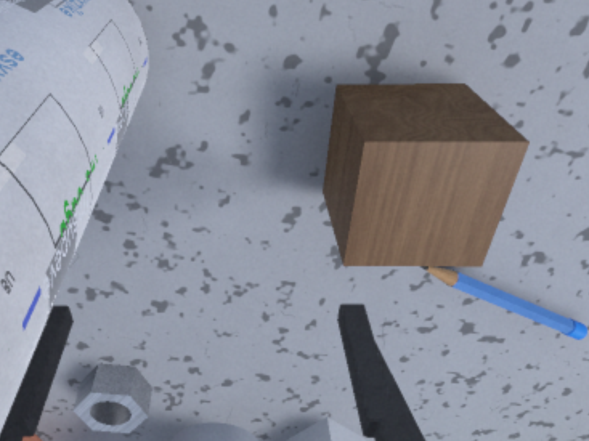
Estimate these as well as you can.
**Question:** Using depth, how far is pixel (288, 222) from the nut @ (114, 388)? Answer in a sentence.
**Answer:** The real-world distance between pixel (288, 222) and the nut @ (114, 388) is approximately 120 mm.

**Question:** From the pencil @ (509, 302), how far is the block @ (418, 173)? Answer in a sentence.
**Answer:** The vector from the pencil @ (509, 302) to the block @ (418, 173) has a length of 114 mm.

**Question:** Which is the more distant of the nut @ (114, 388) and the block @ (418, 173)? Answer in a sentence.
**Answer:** Given the nut @ (114, 388) and the block @ (418, 173), the farther one from the lens is the nut.

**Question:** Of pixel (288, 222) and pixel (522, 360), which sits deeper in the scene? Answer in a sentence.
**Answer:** In terms of distance to the camera, between pixel (288, 222) and pixel (522, 360) the larger belongs to pixel (522, 360).

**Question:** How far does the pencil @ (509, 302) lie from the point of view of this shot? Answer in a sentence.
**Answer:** The pencil @ (509, 302) appears at a camera distance of 225 mm.

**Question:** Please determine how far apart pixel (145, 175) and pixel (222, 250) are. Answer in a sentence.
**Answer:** As the crow flies, pixel (145, 175) to pixel (222, 250) is 46 mm.

